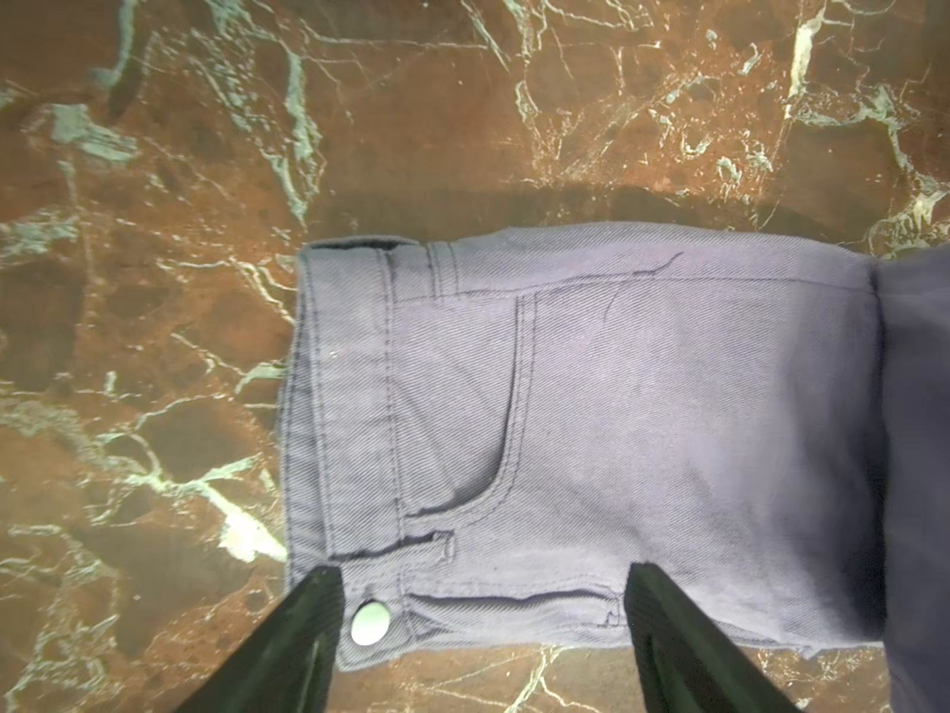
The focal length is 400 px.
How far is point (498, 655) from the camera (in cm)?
23.8
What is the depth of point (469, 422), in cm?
18.6
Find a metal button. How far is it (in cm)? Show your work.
Pixel: (369, 621)
Edges: (357, 643), (383, 604)
Size in pixels = √((383 − 357)² + (643 − 604)²) = 47 px
Real size ≈ 2.1 cm
Depth = focal length × real size / size in pixels = 400 × 2.1 / 47 = 17.9 cm
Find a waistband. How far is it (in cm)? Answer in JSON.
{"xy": [339, 401], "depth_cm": 17.5}
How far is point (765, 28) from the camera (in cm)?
21.3
